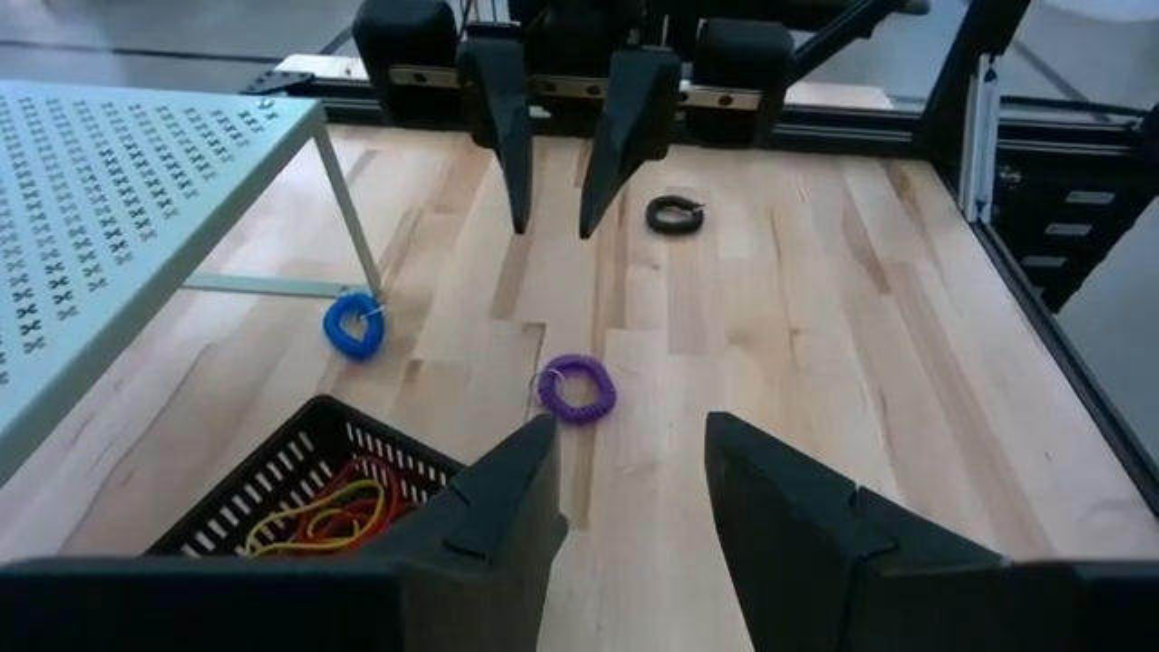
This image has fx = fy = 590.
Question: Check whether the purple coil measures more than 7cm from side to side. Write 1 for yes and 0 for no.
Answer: 0

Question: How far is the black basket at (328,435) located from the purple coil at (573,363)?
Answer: About 15.7cm

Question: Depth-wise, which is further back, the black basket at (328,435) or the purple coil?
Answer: The purple coil

